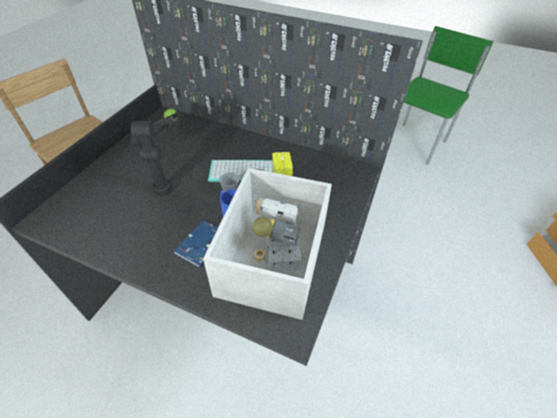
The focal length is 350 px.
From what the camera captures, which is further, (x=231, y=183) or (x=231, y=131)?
(x=231, y=131)

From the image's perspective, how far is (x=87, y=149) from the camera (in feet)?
5.05

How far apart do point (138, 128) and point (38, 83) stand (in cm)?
134.7

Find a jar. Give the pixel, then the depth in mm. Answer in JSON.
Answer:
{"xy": [285, 232], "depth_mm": 1171}

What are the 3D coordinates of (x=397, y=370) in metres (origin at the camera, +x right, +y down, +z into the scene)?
(0.597, 0.811, 1.768)

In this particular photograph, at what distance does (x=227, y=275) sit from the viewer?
3.366ft

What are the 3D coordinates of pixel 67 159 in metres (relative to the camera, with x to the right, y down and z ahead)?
(-0.877, -0.204, 1.461)

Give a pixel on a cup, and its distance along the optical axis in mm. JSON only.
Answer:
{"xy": [230, 180], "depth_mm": 1465}

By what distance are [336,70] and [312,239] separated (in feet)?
2.18

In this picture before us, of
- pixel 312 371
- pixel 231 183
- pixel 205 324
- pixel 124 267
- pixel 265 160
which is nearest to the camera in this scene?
pixel 124 267

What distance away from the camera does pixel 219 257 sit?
43.27 inches

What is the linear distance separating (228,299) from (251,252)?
0.20 metres

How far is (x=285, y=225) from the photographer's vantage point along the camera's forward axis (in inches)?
46.60

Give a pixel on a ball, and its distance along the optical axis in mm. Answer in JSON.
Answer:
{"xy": [262, 226], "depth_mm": 1114}

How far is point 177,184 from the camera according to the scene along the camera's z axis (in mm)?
1505

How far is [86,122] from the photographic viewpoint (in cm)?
235.9

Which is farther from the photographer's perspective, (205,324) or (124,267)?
(205,324)

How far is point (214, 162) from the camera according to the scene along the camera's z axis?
62.12 inches

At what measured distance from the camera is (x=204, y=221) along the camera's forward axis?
135.3 centimetres

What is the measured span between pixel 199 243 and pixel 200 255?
0.179ft
